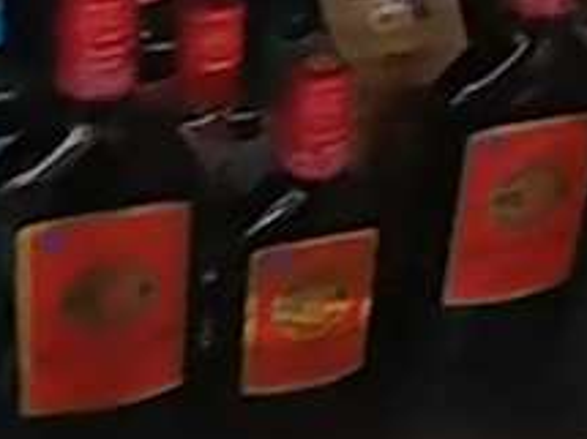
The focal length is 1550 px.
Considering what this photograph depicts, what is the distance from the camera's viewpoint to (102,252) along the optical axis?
53.7cm

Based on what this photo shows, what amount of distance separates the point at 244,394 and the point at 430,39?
177 mm

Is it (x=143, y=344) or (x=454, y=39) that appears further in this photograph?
(x=454, y=39)

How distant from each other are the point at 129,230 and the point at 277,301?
0.075 m

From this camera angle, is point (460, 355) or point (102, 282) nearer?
point (102, 282)

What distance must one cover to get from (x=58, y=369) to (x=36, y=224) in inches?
2.29

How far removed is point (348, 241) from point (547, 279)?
0.372 feet

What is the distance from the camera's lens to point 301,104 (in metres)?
0.553

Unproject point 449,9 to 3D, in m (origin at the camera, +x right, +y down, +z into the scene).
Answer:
(0.067, -0.091, 0.673)

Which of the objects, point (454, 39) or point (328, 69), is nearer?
point (328, 69)

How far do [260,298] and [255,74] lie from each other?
0.189m

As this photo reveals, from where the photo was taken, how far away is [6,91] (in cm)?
61.2

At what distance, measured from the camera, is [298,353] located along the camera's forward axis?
601 millimetres

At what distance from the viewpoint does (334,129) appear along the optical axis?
556 millimetres

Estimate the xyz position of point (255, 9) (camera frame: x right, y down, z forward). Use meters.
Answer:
(-0.017, -0.096, 0.703)

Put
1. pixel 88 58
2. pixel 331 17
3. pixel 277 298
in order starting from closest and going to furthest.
pixel 88 58 → pixel 277 298 → pixel 331 17

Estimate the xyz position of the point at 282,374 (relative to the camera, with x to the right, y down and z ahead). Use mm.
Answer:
(-4, 60, 605)

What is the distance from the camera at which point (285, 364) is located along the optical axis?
602 millimetres

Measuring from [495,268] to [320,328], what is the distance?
86 mm

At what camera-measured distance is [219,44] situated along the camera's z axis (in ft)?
1.955

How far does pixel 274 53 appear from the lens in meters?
0.725

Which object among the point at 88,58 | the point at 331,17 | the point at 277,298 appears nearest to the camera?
the point at 88,58

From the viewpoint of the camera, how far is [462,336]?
0.657m
